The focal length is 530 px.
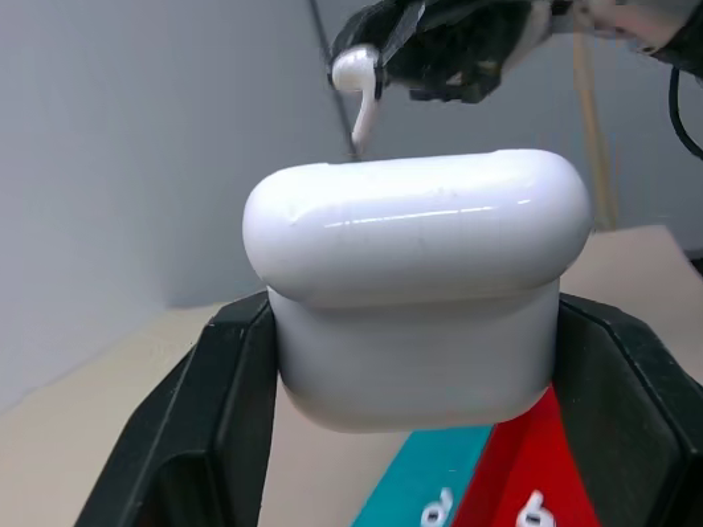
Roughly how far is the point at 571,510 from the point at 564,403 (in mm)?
189

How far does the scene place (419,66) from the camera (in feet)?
0.694

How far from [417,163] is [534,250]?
2.1 centimetres

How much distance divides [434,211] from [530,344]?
0.099ft

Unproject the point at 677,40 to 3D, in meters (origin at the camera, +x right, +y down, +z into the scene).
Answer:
(0.170, -0.117, 0.269)

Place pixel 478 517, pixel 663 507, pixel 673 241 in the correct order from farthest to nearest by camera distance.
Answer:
pixel 673 241 > pixel 478 517 > pixel 663 507

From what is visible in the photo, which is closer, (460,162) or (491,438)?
(460,162)

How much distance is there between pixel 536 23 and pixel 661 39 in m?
0.089

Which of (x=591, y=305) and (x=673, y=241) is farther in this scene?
(x=673, y=241)

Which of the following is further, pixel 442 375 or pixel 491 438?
pixel 491 438

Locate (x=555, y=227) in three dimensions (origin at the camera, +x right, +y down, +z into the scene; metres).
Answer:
(0.029, -0.005, 0.073)

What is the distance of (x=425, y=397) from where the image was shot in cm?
8.8

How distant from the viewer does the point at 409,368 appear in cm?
8.7

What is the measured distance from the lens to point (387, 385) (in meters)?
0.088

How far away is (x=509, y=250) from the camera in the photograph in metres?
0.073

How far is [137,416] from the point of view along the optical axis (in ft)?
0.215

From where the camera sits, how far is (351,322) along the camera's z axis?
0.084 metres

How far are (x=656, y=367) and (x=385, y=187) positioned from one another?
44 millimetres

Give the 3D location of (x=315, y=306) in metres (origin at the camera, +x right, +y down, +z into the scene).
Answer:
(-0.005, 0.007, 0.080)

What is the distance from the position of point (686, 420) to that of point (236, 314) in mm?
65

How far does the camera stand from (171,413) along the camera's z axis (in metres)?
0.064

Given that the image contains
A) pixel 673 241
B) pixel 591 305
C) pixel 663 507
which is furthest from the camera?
pixel 673 241

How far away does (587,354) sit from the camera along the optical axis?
0.263 feet
